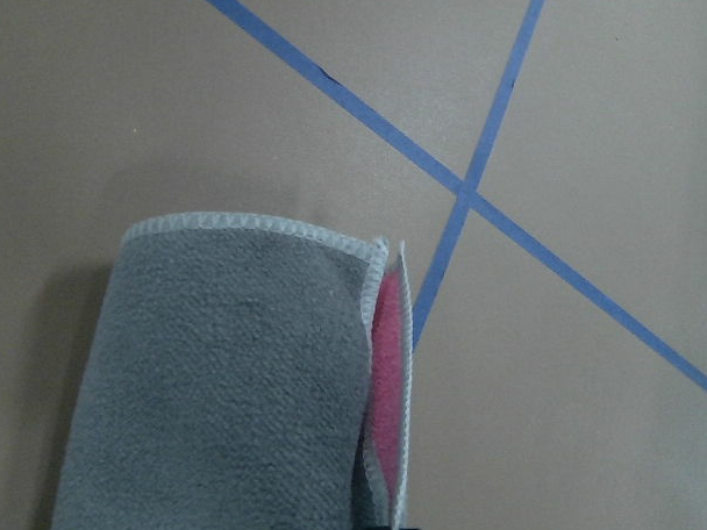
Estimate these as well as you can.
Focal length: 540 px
Q: distance between the surface at (330, 466) and the surface at (640, 429) (mm)? -> 265 mm
Nearer to camera: the surface at (330, 466), or the surface at (26, 184)? -> the surface at (330, 466)
Give the 3D distance separating the surface at (26, 184) and the surface at (426, 320). [mm] -> 179 mm
Could you check which is nearer to the camera, the surface at (187, 260) or the surface at (202, 78)? -> the surface at (187, 260)
Checking: how far is the surface at (286, 159) from the surface at (202, 78) (mm)? -> 48 mm
From where this photo was taken, how far away is the surface at (286, 159) (mm)? -> 244 mm
Looking at this photo, would you say the surface at (640, 429) is nearer to the camera than the surface at (426, 320)? Reply YES or NO. -> NO
